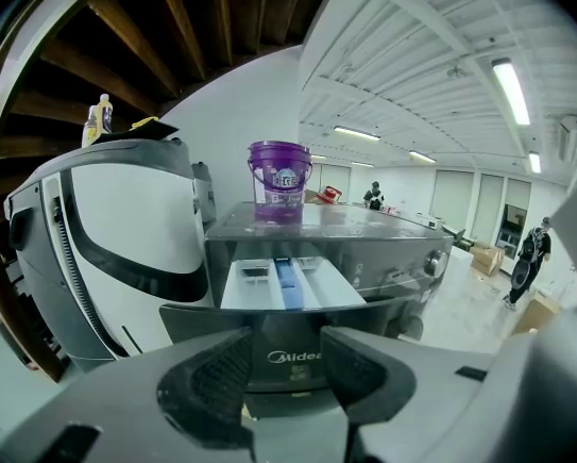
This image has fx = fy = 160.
The purple bucket at (281, 181) has a depth from the camera of 38.3 cm.
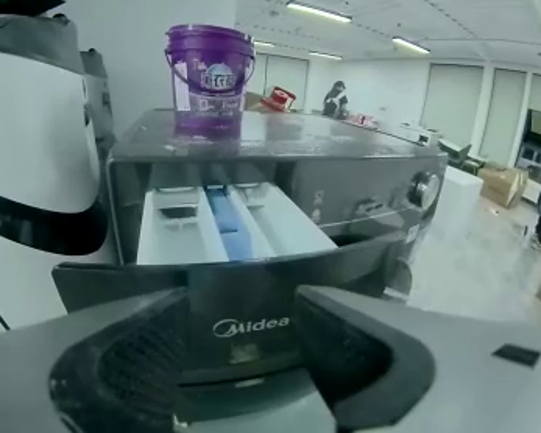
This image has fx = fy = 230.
The spot at pixel (272, 109) has a depth from the camera of 84.1 cm.
